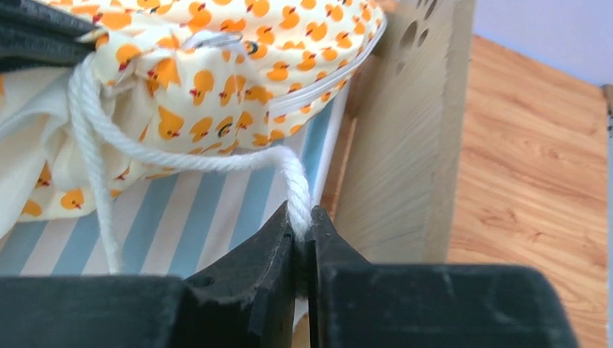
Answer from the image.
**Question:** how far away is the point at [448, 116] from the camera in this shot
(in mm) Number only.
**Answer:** 185

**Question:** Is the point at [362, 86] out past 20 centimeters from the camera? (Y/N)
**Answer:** Y.

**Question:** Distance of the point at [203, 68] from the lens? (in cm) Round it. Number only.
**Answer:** 16

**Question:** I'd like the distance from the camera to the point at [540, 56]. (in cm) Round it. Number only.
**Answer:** 57

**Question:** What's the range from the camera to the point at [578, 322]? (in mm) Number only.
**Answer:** 442

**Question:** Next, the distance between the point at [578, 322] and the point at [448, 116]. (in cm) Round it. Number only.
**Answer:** 42

